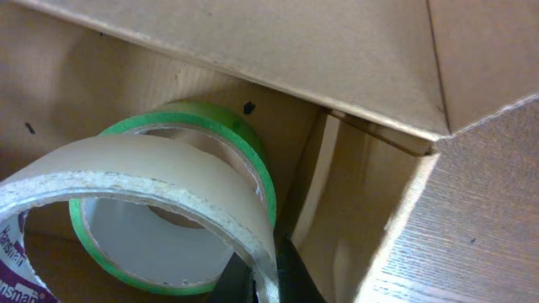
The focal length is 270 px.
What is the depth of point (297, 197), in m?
0.158
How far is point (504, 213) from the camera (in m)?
0.191
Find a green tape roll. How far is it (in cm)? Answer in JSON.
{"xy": [208, 116], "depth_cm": 11.6}
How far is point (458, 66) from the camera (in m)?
0.070
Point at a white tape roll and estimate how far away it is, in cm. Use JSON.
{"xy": [137, 168], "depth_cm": 6.5}
